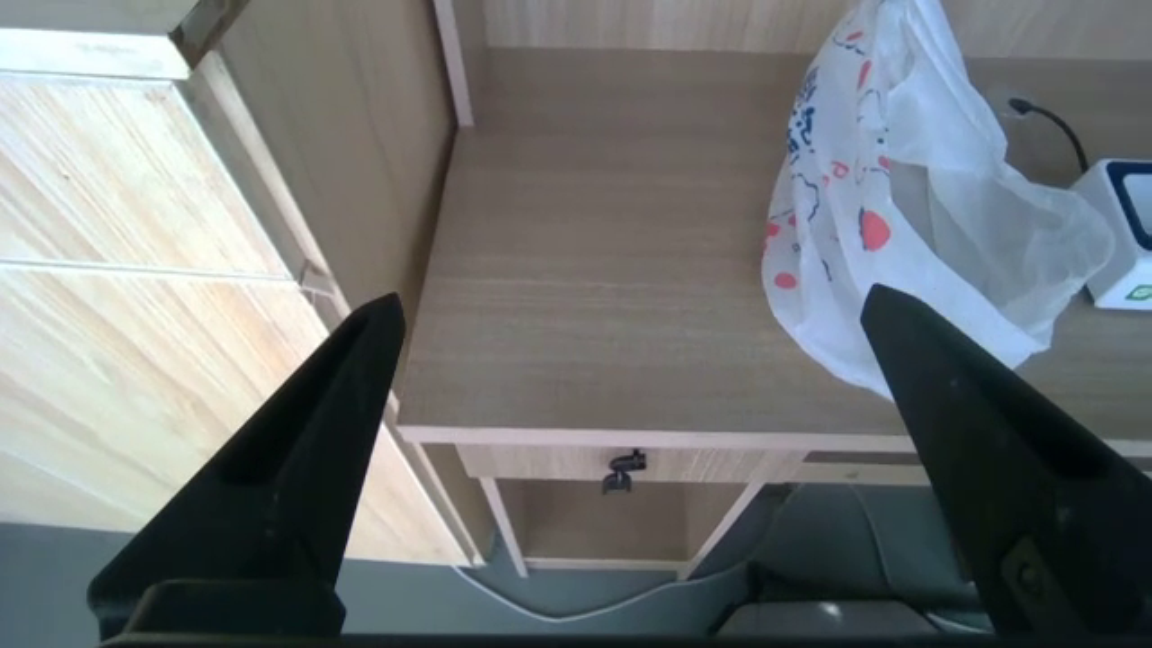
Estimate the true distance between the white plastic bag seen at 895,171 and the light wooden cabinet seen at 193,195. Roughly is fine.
0.56 m
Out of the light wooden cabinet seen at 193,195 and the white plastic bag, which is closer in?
the light wooden cabinet
